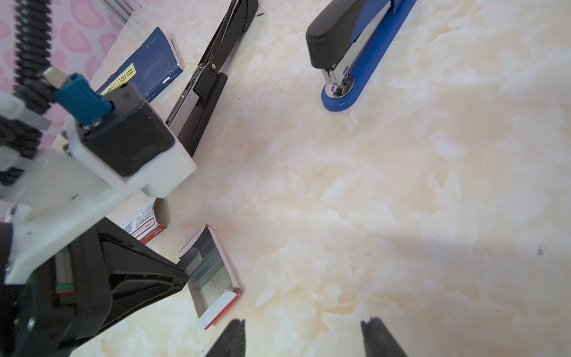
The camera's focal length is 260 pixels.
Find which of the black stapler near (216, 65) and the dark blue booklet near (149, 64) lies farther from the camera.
The dark blue booklet

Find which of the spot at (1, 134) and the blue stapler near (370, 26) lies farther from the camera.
The blue stapler near (370, 26)

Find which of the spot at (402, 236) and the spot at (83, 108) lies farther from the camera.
The spot at (402, 236)

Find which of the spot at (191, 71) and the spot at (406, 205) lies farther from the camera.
The spot at (191, 71)

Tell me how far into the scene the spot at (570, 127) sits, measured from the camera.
146 millimeters

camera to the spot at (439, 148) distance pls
180 millimeters

